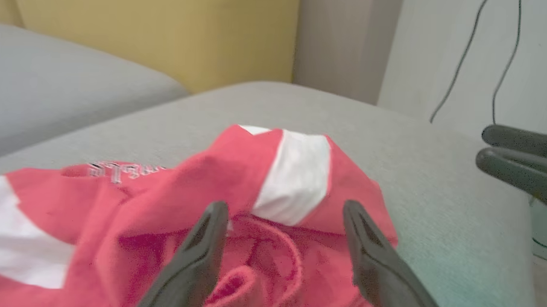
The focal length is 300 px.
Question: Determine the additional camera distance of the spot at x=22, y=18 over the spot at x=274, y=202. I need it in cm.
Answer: 91.2 cm.

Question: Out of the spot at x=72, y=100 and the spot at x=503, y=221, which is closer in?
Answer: The spot at x=503, y=221.

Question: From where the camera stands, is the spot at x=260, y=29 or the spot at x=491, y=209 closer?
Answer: The spot at x=491, y=209.

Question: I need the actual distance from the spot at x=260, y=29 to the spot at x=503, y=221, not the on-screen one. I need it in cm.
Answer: 63.5 cm.

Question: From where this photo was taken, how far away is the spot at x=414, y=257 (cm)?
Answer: 20.9 cm.

